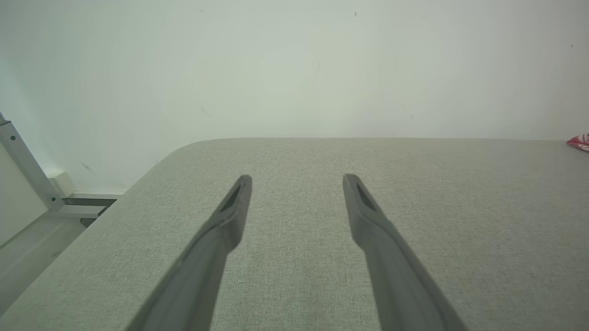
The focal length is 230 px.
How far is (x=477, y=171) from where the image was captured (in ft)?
1.11

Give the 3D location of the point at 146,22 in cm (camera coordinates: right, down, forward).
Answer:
(-37.9, -38.7, 54.3)

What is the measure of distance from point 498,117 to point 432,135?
18.6 cm

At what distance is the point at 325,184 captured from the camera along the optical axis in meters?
0.32

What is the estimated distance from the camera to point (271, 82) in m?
0.60

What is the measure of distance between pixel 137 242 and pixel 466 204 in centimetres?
40.2

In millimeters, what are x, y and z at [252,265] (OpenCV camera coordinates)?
(-43, 91, 221)

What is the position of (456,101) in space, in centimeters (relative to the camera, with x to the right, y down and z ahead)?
(44.3, -20.1, 60.2)

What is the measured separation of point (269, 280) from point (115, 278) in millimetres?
155

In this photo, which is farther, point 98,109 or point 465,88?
point 98,109

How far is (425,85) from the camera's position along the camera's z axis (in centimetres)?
58.6

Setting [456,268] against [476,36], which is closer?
[456,268]

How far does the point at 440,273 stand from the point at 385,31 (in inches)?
21.86

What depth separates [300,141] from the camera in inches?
18.49

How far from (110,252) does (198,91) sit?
0.50 meters

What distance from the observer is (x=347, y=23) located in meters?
0.53

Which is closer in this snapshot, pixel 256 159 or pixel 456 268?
pixel 456 268

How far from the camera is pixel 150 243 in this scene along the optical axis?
249 millimetres

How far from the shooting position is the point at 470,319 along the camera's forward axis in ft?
0.57

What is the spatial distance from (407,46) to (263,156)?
462mm

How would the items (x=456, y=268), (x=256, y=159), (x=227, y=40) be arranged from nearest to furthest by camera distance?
(x=456, y=268), (x=256, y=159), (x=227, y=40)

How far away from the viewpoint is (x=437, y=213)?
0.866 feet

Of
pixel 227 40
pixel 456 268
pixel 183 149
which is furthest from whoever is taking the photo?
pixel 227 40
